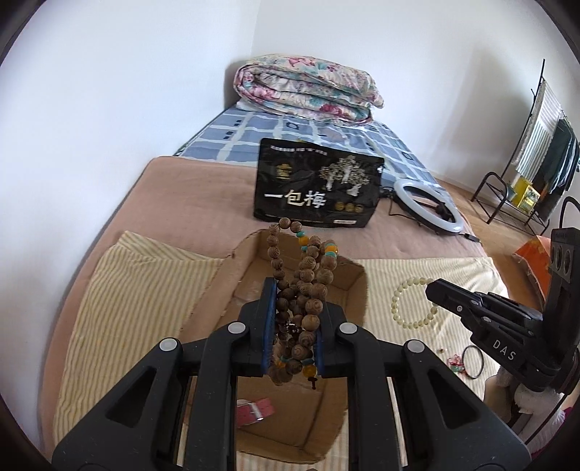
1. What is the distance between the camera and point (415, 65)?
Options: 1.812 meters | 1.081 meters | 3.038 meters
1.081 meters
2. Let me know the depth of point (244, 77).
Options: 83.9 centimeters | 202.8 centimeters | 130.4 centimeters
83.9 centimeters
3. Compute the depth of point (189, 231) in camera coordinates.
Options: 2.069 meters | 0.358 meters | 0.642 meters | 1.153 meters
0.358 meters
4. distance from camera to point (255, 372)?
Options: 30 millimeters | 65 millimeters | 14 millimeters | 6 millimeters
65 millimeters
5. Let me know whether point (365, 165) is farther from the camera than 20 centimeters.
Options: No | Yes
Yes
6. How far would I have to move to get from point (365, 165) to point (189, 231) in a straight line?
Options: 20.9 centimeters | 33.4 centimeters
33.4 centimeters
